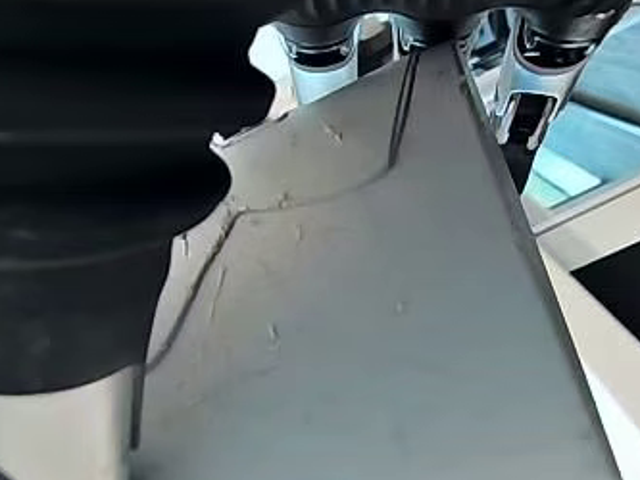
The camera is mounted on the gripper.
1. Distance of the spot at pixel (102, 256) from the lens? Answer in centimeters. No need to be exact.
6 cm
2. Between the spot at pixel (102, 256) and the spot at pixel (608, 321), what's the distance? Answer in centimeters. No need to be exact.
53 cm
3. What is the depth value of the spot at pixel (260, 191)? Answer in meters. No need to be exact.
0.10 m
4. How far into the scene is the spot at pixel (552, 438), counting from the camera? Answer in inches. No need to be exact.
4 in
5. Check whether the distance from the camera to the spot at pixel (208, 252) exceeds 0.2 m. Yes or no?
no
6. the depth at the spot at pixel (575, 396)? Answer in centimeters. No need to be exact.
9 cm
